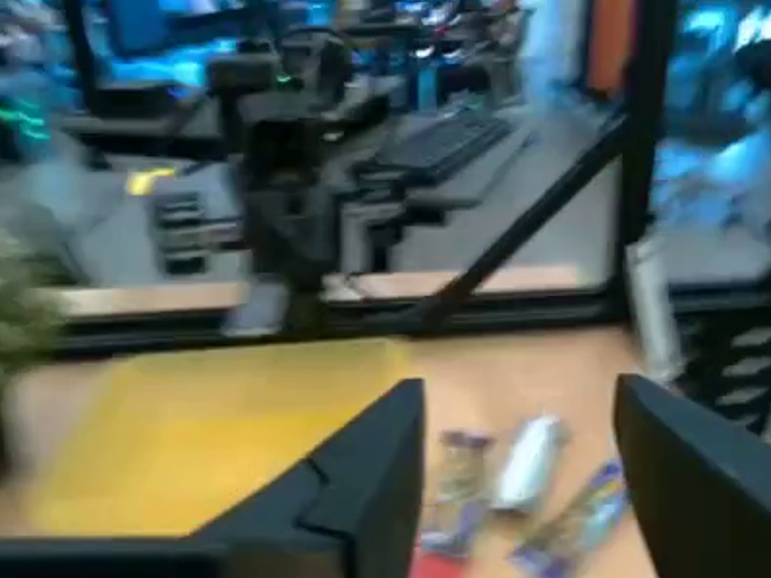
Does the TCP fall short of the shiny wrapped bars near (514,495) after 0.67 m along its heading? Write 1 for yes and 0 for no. 0
